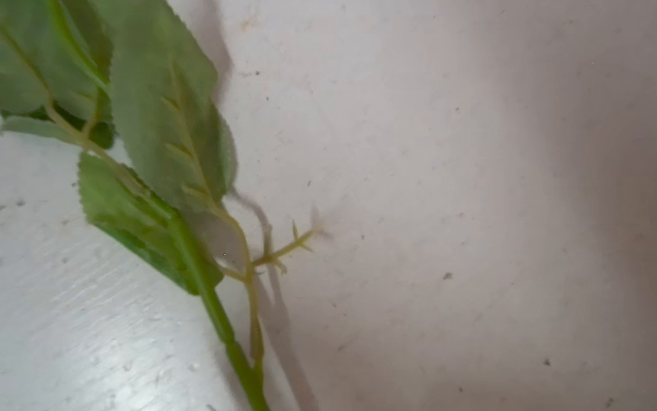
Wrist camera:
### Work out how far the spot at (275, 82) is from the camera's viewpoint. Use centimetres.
The camera is 13.1 cm from the spot at (275, 82).

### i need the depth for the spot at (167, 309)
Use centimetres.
12.4 cm or so.

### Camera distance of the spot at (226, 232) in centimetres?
Around 12.4 cm.

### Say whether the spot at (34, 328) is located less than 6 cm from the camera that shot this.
no

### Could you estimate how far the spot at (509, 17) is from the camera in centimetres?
Roughly 13.7 cm.

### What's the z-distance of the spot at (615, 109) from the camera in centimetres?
It's about 13.6 cm away.

